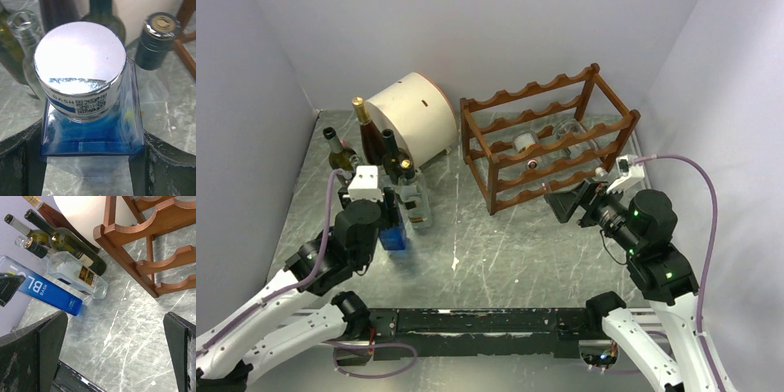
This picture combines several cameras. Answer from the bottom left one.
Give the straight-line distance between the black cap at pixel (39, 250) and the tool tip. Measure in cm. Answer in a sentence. The black cap at pixel (39, 250) lies roughly 35.0 cm from the fingertips.
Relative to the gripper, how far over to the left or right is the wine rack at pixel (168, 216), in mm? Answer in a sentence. The left/right displacement of the wine rack at pixel (168, 216) relative to the tool tip is 72 mm to the right.
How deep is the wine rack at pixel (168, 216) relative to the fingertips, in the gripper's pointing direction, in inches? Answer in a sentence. For the fingertips to be even with the wine rack at pixel (168, 216), the arm must advance 6.5 in.
